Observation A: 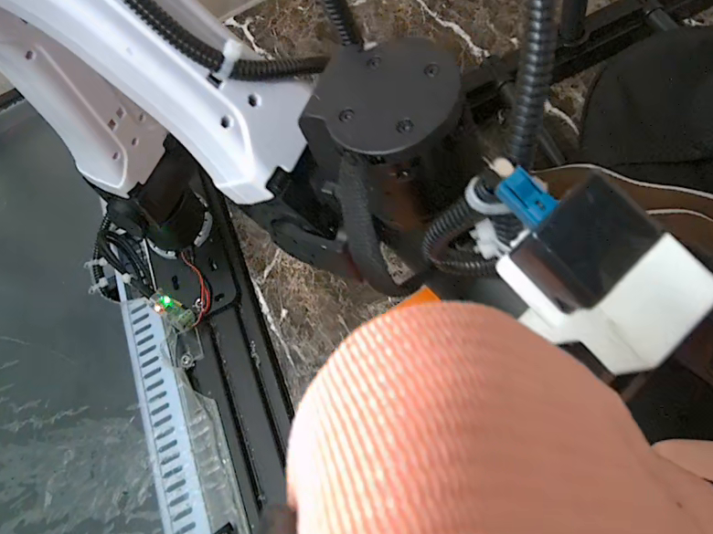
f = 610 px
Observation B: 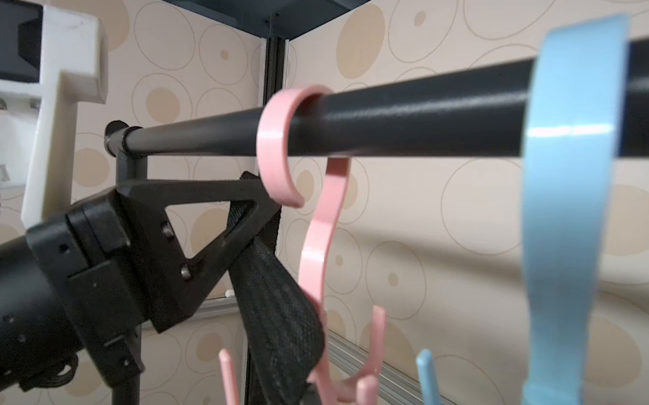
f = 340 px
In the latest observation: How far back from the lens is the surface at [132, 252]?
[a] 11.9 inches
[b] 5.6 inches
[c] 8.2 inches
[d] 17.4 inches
[b] 5.6 inches
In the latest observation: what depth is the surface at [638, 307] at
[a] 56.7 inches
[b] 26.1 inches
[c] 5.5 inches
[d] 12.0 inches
[d] 12.0 inches
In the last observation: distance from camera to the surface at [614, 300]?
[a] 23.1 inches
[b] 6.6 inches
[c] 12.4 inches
[c] 12.4 inches
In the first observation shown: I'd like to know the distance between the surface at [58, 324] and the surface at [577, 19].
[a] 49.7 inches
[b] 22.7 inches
[b] 22.7 inches
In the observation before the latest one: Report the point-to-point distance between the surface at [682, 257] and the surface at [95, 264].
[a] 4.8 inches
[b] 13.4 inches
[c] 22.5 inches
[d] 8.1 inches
[c] 22.5 inches
